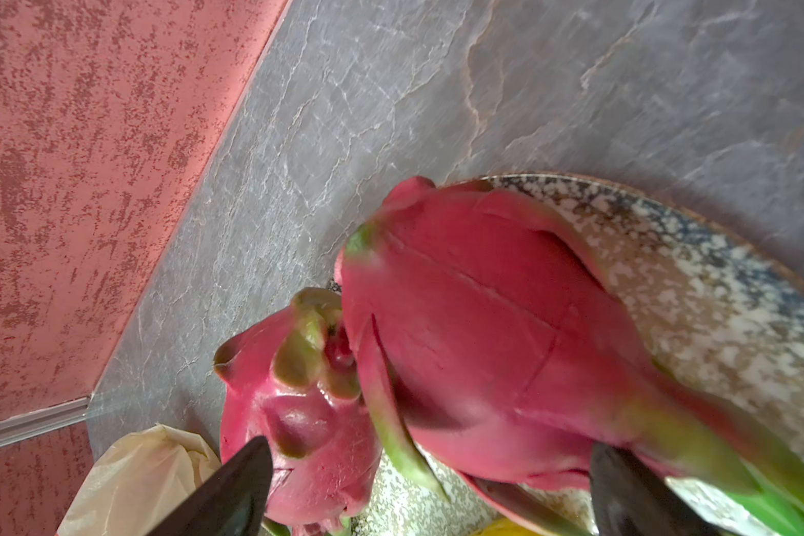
What's the along-axis gap between the gripper tips and the speckled plate at 746,339? -> 31 millimeters
need the TCP aimed at the speckled plate at 746,339, camera frame up or down? -> up
How far must the arm move sideways so the gripper is aligned with the speckled plate at 746,339? -> 107 millimeters right
